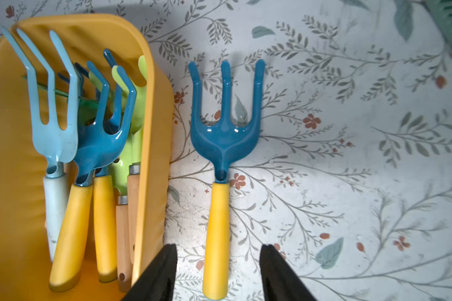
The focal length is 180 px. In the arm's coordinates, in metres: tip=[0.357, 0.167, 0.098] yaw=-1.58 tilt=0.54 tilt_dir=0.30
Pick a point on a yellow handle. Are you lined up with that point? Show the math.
Yellow handle: pixel (218, 231)
Spot straight below the gripper: (237, 210)
Error right in the picture: about -0.018 m
Error up in the picture: about -0.016 m
Picture right, in the arm's axes = (cos(yaw), sin(yaw)) = (cos(-1.58), sin(-1.58)) = (-0.009, -1.000)
Picture up, in the arm's axes = (-sin(yaw), cos(yaw)) = (1.000, -0.009)
Move = error right * picture right + error up * picture up = -0.018 * (-0.009, -1.000) + (-0.016) * (1.000, -0.009) = (-0.016, 0.018) m
New position = tip + move = (0.357, 0.167) + (-0.016, 0.018) = (0.341, 0.185) m
Distance to move = sqrt((-0.016)^2 + 0.018^2) = 0.024 m
Lined up (within 0.02 m)? 0.024 >= 0.02, so no
